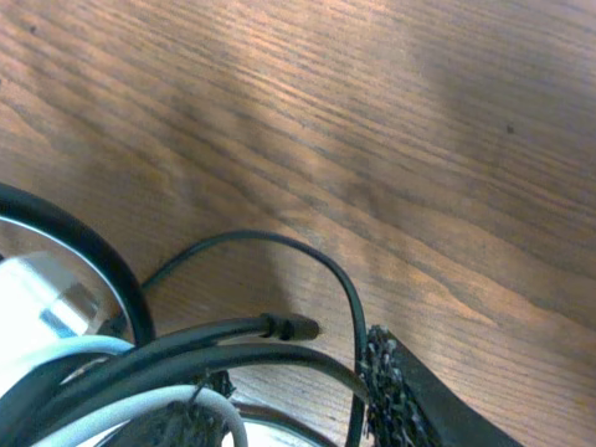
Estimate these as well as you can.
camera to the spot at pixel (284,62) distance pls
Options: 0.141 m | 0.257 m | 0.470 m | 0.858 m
0.257 m
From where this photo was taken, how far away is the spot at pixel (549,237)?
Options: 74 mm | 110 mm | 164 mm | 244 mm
244 mm
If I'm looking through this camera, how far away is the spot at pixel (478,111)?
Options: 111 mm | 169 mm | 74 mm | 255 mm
255 mm
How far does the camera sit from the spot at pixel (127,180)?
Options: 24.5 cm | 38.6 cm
24.5 cm
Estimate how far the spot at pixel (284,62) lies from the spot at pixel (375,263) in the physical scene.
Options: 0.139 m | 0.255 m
0.139 m
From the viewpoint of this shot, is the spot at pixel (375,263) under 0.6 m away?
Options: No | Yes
Yes
